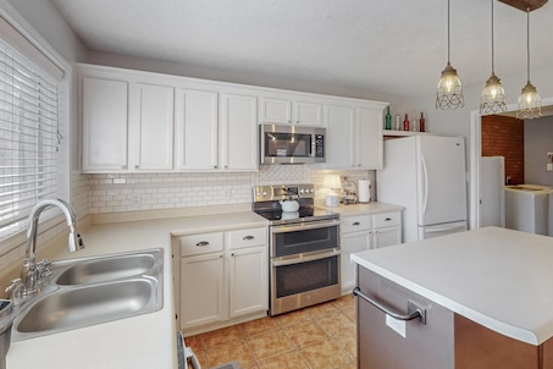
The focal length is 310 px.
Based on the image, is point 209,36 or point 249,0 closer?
point 249,0

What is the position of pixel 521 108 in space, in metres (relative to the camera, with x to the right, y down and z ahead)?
(1.58, -0.49, 1.77)

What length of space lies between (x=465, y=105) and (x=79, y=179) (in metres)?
4.04

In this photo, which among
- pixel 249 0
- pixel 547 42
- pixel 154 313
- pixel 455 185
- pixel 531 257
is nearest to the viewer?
pixel 154 313

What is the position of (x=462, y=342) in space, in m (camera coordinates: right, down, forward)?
(0.72, 0.61, 1.16)

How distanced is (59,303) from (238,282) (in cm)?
148

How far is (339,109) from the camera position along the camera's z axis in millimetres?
3451

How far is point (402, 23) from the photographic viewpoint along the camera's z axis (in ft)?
6.68

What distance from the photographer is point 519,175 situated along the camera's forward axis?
5026 millimetres

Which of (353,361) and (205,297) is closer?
(353,361)

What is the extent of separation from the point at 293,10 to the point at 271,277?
2.19m

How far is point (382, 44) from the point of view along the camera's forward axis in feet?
7.96

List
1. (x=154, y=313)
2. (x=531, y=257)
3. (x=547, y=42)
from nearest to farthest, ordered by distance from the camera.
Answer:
(x=154, y=313), (x=531, y=257), (x=547, y=42)

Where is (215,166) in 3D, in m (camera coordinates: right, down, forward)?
(-0.54, -0.18, 2.98)

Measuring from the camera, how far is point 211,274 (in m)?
2.72

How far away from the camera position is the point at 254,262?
285cm

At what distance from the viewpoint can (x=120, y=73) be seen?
2652 mm

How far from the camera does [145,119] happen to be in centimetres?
275

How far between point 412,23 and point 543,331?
1.98 metres

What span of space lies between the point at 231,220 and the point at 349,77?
2.06 meters

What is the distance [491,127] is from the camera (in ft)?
15.2

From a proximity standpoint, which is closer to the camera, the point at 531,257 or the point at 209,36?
the point at 531,257

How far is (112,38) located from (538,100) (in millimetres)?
3121
